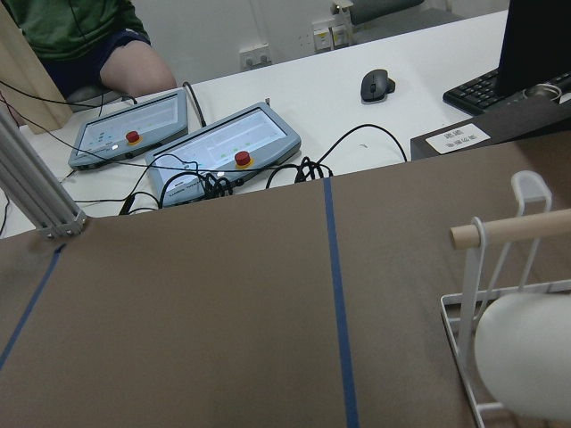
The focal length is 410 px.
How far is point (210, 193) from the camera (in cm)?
69.2
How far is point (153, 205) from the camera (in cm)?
79.8
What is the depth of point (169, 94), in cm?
112.3
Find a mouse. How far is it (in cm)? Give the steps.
Location: (377, 85)
Edges: (361, 85), (394, 85)
Span in pixels = 394 - 361 = 33 px
Actual span ~ 7.4 cm
Distance from the camera = focal length * actual span / span in pixels = 410 * 7.4 / 33 = 91.9 cm
